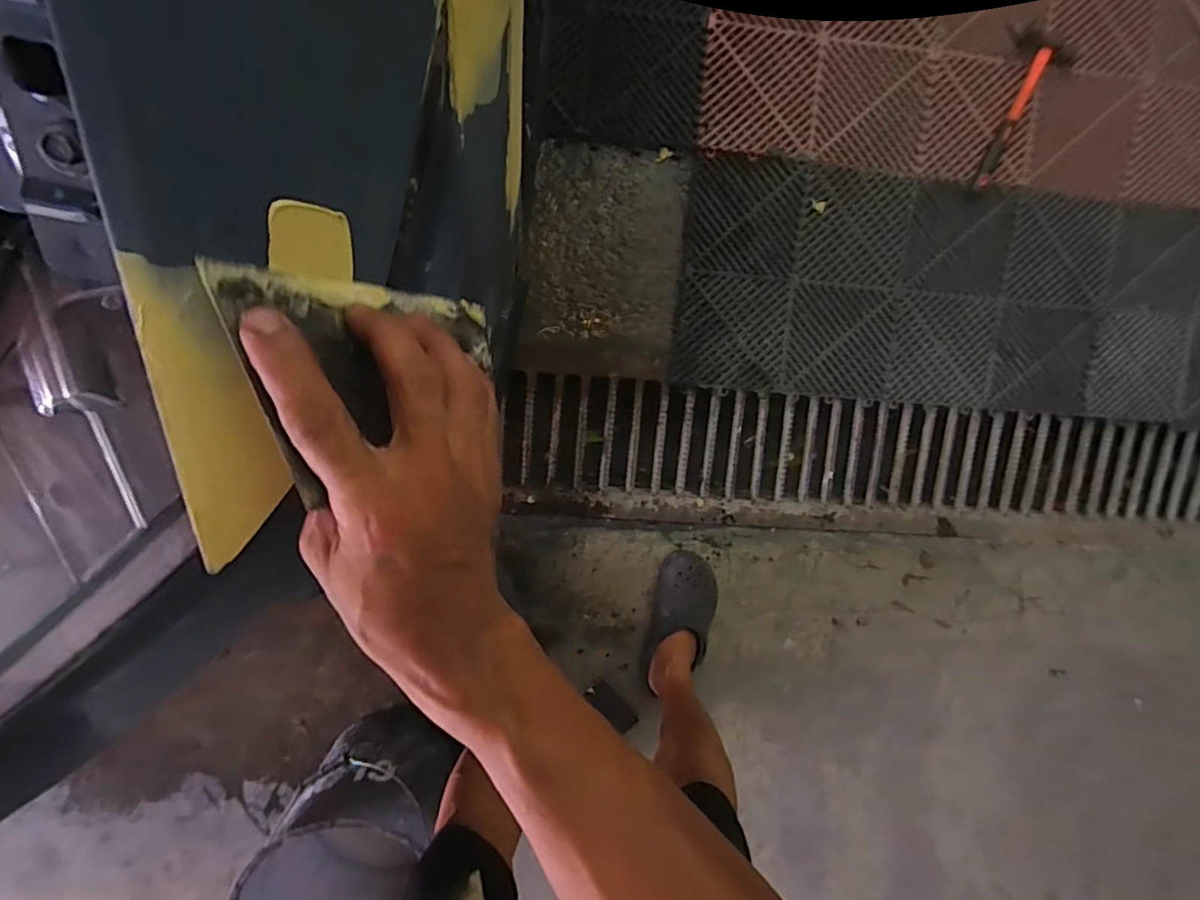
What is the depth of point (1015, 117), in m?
0.987
